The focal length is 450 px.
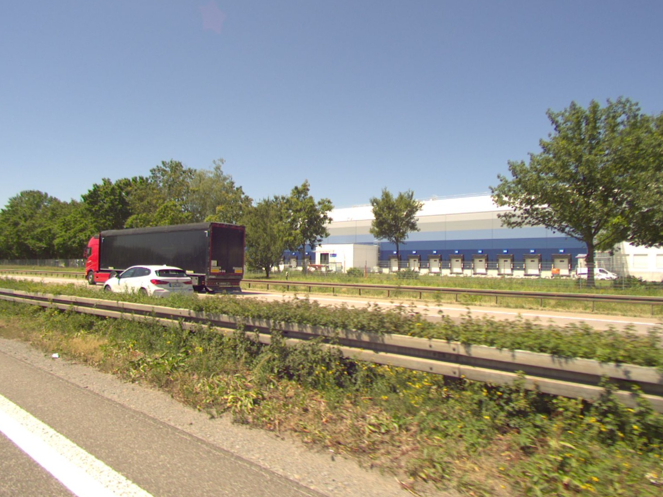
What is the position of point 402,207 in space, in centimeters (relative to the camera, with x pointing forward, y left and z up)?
(4415, -680, 382)

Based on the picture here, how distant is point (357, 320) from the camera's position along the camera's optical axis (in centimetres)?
1325

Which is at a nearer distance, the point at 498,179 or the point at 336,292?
the point at 336,292

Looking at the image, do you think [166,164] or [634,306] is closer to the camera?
[634,306]

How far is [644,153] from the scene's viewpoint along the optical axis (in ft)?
104

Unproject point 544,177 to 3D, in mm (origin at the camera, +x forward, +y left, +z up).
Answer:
(33176, -15172, 4952)

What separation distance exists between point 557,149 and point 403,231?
16365 mm

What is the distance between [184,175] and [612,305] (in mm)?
64793

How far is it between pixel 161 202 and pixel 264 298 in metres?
67.1

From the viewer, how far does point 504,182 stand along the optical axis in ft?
123

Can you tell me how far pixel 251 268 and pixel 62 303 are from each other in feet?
50.4

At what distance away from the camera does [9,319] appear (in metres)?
10.0

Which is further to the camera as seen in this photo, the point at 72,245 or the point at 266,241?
the point at 72,245

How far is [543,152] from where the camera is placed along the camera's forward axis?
3305 centimetres

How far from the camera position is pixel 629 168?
3607cm

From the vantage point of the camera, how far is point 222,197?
6426cm

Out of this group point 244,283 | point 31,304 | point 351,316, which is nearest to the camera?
point 31,304

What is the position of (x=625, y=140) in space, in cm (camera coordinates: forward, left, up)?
(3118, -1950, 698)

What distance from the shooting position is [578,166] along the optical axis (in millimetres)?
33512

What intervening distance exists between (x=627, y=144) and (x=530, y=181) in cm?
721

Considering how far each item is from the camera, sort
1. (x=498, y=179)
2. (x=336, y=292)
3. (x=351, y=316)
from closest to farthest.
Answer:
1. (x=351, y=316)
2. (x=336, y=292)
3. (x=498, y=179)

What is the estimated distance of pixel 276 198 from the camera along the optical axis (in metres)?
58.2

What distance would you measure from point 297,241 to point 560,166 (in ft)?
89.6
